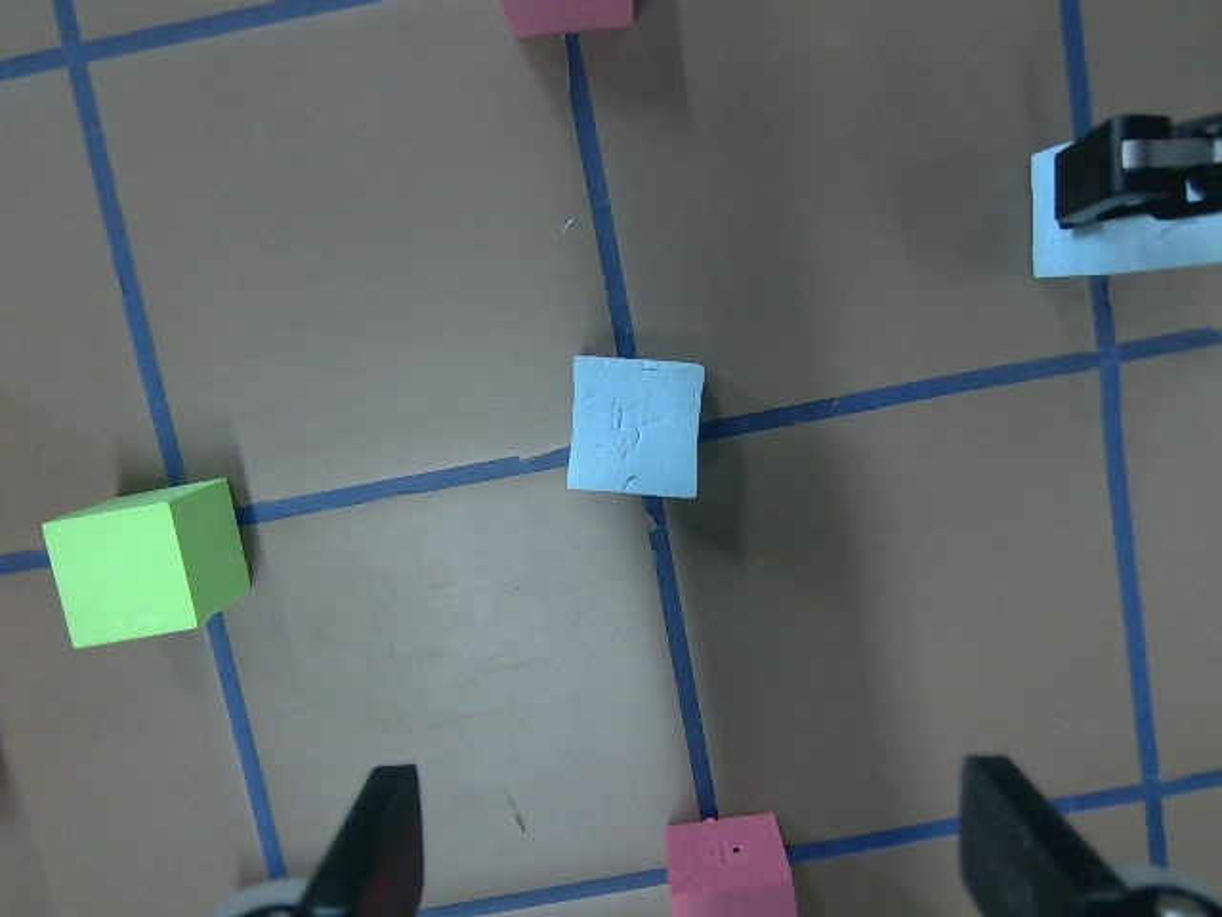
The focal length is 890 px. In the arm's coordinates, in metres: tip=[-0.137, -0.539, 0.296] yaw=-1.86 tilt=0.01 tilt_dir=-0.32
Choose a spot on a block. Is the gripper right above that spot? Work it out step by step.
Block: pixel (146, 564)
Where the gripper would land: (644, 514)
Offset right in the image ~ -0.230 m
Offset up in the image ~ -0.009 m
Image right, in the arm's axes = (cos(yaw), sin(yaw)) = (cos(-1.86), sin(-1.86)) = (-0.285, -0.958)
Image up, in the arm's axes = (-sin(yaw), cos(yaw)) = (0.958, -0.285)
Move = offset right * image right + offset up * image up = -0.230 * (-0.285, -0.958) + (-0.009) * (0.958, -0.285) = (0.057, 0.223) m
New position = tip + move = (-0.137, -0.539) + (0.057, 0.223) = (-0.080, -0.316) m
Distance to move = sqrt(0.057**2 + 0.223**2) = 0.230 m
Lined up (within 0.02 m)? 0.230 >= 0.02, so no
